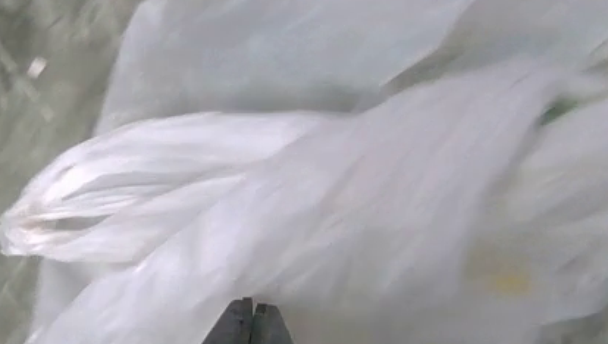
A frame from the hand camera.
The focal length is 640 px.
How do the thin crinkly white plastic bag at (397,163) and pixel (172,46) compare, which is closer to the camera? The thin crinkly white plastic bag at (397,163)
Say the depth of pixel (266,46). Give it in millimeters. 203 millimeters
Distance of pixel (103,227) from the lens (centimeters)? 18.1 centimeters
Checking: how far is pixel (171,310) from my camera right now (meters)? 0.154 meters
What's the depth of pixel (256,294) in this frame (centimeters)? 14.4 centimeters
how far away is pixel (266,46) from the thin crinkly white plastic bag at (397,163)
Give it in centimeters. 8.0 centimeters
